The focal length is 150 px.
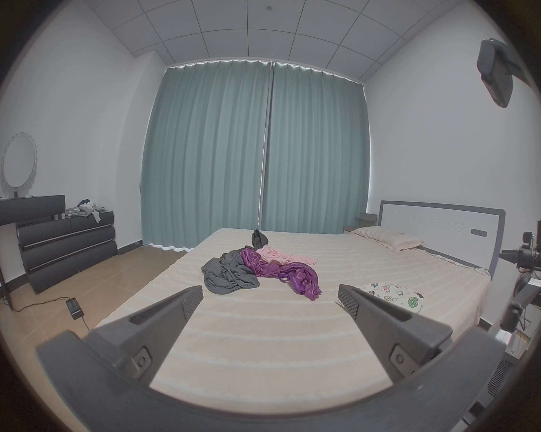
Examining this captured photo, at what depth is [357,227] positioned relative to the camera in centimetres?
189.9

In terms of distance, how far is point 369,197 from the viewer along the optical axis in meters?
1.891

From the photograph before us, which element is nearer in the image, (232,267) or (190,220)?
(232,267)

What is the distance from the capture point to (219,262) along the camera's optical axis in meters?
0.577

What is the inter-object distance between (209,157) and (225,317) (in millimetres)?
1807

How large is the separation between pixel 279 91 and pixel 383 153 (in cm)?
164.9

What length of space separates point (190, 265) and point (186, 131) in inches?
71.93

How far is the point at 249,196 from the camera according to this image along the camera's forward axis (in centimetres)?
177.9

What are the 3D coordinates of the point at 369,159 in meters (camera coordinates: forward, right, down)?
(1.851, 1.510, -0.860)

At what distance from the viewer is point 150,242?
1.749 m

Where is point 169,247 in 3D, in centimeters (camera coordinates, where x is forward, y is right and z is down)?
(179.8, -140.9, 43.6)

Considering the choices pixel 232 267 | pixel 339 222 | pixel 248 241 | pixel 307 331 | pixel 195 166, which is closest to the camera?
pixel 307 331

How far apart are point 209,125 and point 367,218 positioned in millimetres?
2480

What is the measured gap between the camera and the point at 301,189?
1837 mm

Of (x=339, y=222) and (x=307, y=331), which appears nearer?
(x=307, y=331)

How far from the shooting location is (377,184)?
67.93 inches

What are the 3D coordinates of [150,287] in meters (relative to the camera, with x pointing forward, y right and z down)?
(0.414, -0.439, 0.264)

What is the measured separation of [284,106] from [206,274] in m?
2.103

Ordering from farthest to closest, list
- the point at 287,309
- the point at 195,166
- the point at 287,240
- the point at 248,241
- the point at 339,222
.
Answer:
the point at 339,222
the point at 195,166
the point at 287,240
the point at 248,241
the point at 287,309

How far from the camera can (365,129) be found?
5.870 ft

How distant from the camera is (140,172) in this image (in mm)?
1575

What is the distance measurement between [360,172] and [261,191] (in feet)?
4.790
